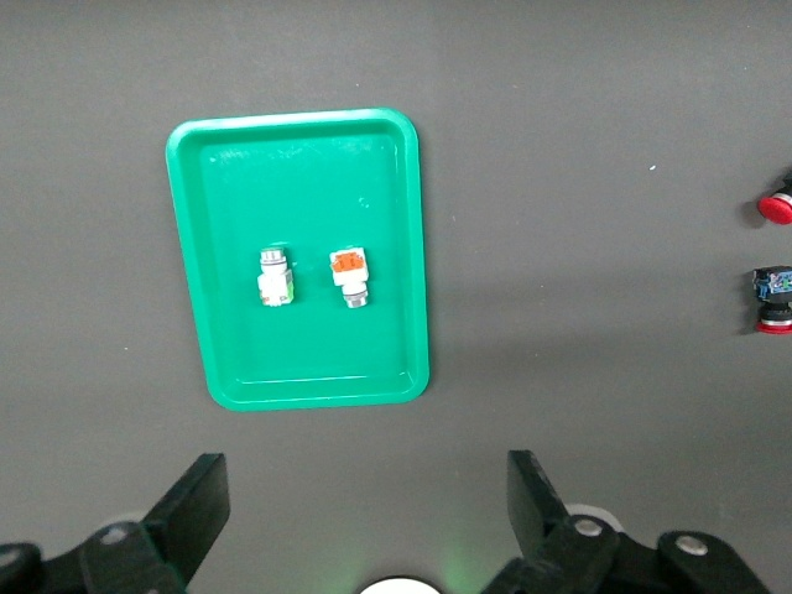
**Question:** to point at the green tray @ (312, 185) how must the gripper move in left right and up down
[cm] Leave out the unit. Count right and down as positive.
**Answer:** -8.7, -15.9

**Question:** Along the approach direction, how far must the gripper still advance to reach the green tray, in cm? Leave out the unit.
**Answer:** 38.2

